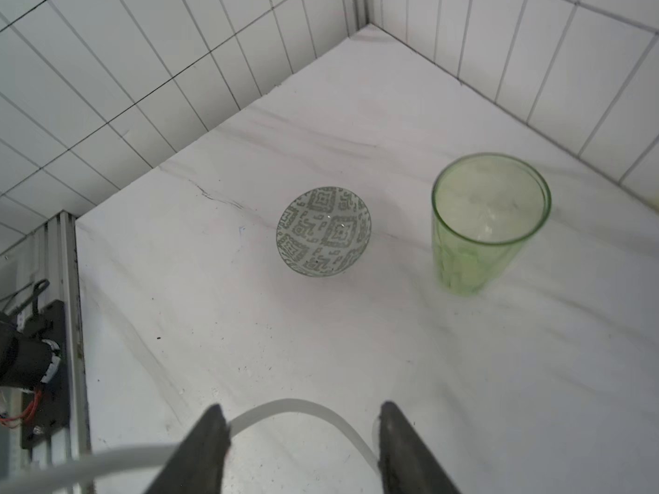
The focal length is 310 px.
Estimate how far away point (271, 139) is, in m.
0.55
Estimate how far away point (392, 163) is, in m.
0.46
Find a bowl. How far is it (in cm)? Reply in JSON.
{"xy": [323, 230], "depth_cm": 42.5}
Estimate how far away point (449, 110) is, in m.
0.47
